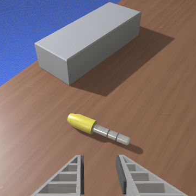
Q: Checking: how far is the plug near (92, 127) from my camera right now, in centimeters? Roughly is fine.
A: Approximately 19cm.
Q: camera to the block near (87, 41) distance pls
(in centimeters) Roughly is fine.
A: Maybe 23cm.
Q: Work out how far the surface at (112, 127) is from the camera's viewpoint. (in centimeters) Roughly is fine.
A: I'd estimate 20cm.
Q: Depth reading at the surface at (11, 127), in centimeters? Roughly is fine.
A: The depth is 20cm.
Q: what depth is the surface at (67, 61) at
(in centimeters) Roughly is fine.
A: 21cm from the camera.
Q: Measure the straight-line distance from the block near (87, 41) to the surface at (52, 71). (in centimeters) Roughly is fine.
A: About 5cm apart.
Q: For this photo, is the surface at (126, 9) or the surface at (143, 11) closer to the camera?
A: The surface at (126, 9) is in front.
